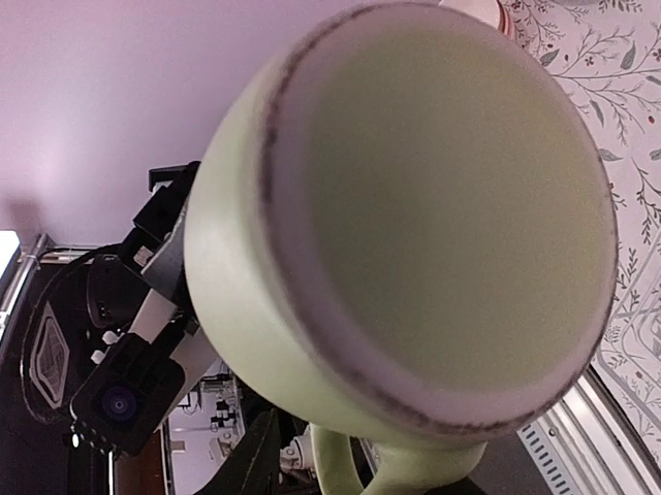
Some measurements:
How much distance separates the camera from point (215, 48)? Give it in mm. No need to be exact. Answer in JSON.

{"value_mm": 508}

What's the range from the camera to point (627, 183)? Give it in mm. No need to be exact. Answer in JSON.

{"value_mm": 257}

Measure the straight-line distance from point (627, 183) to point (584, 78). Give it in mm. No need to be exact. Answer in JSON.

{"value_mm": 128}

